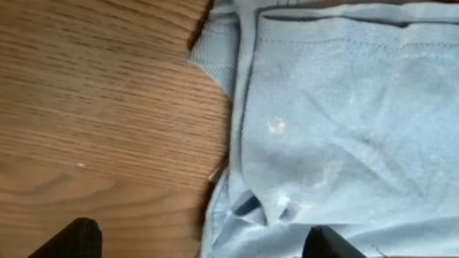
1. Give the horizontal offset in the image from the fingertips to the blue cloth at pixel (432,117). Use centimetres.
Taken left-right from the claw, the blue cloth at pixel (432,117) is located 11.7 cm right.
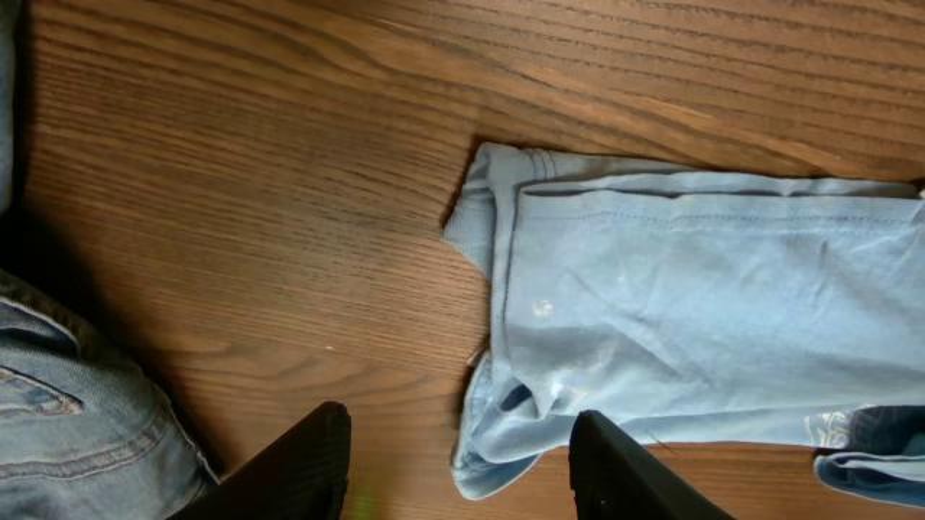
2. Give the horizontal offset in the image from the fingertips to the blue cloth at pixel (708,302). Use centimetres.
Taken left-right from the claw, the blue cloth at pixel (708,302) is located 12.0 cm right.
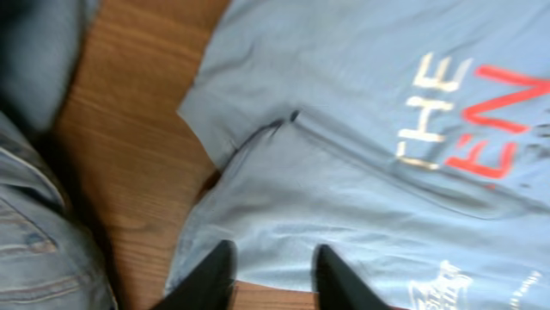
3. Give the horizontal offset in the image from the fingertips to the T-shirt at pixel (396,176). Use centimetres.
Taken left-right from the claw, the T-shirt at pixel (396,176) is located 9.8 cm right.
